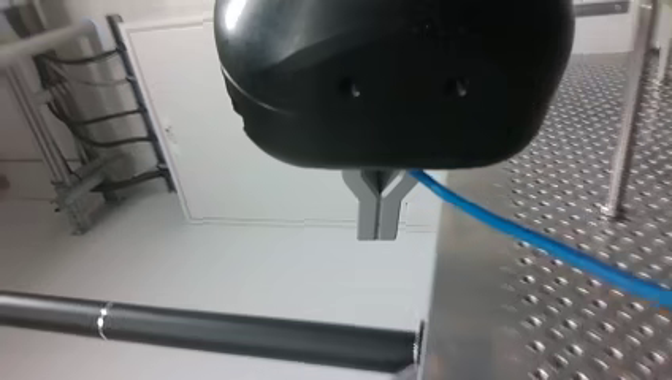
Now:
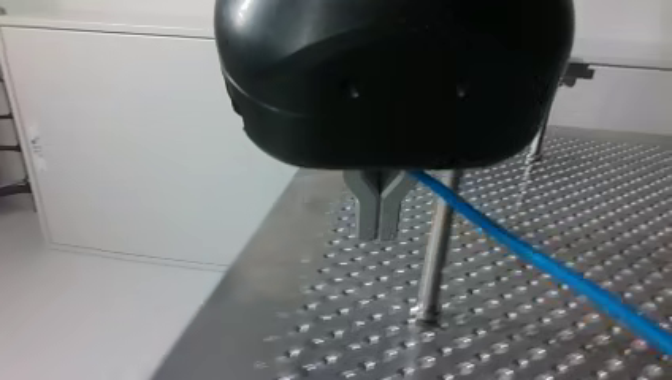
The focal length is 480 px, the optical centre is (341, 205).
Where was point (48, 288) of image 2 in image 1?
[198, 255]
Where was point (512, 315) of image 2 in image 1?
out of view
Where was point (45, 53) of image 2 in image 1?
[169, 50]
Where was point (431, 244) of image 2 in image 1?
[620, 157]
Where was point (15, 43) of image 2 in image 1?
[141, 46]
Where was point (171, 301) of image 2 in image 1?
[303, 256]
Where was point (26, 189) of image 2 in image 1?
[160, 173]
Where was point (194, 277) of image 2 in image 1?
[316, 235]
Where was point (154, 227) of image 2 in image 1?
[277, 194]
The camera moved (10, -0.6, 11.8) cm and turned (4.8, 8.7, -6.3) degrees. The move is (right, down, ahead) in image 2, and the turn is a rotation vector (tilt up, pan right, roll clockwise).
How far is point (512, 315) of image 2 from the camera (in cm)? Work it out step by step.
Same point in image 1: out of view, so can't triangulate
Depth ~ 29.6 cm
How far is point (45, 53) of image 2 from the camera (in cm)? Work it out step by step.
Same point in image 1: (169, 50)
Lens distortion: small
Without the rotation = (169, 50) rotated by (-4.8, -8.7, 6.3) degrees = (104, 62)
Parallax in x = 104 - 45 = 59 px
Pixels from centre = 104 - 341 = -237 px
Depth = (focal length * move right - pixels from centre * move ahead) / parallax = (480 * 10 - (-237) * 11.8) / 59 = (4800 - (-2796.6)) / 59 = 7596.6 / 59 = 128.8 cm
